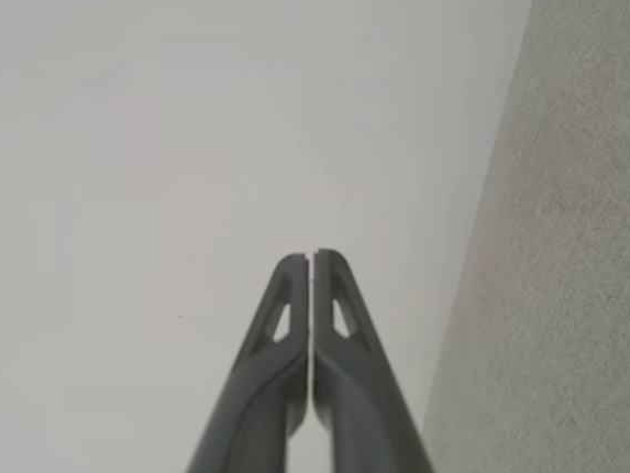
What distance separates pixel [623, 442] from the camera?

roughly 0.239 m

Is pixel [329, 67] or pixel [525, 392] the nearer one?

pixel [525, 392]

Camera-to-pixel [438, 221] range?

roughly 0.644 m

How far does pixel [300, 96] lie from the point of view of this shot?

roughly 0.547 m

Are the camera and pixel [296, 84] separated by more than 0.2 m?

yes

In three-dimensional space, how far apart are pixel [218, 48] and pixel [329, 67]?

roughly 0.112 m

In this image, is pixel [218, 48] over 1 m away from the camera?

no

